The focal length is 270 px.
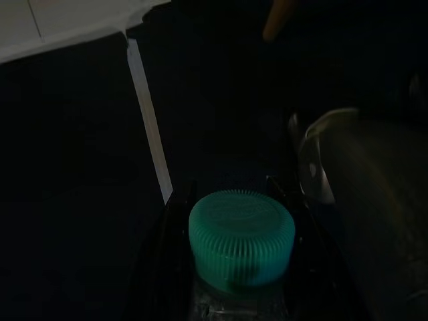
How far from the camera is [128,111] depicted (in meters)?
0.622

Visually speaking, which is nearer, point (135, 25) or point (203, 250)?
point (203, 250)

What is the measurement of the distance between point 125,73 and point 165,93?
0.101 meters

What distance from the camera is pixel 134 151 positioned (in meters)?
0.635

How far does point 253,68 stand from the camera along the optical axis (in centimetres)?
56.8

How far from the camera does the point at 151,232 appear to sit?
0.247 feet

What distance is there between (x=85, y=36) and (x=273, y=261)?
0.681 meters

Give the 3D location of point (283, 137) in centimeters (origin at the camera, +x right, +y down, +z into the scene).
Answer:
(14.5, -4.8, 58.9)

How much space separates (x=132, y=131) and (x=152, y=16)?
250 millimetres

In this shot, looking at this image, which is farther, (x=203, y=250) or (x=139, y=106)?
(x=139, y=106)

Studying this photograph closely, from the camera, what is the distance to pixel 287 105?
0.575m

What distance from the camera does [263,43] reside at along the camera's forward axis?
55.3 centimetres

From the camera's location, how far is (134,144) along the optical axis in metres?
0.632

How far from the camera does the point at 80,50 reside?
606mm

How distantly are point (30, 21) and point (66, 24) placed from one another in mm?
91

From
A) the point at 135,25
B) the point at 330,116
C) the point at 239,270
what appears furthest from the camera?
the point at 135,25

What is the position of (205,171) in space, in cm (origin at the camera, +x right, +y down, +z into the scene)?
(-2.4, 2.5, 62.2)
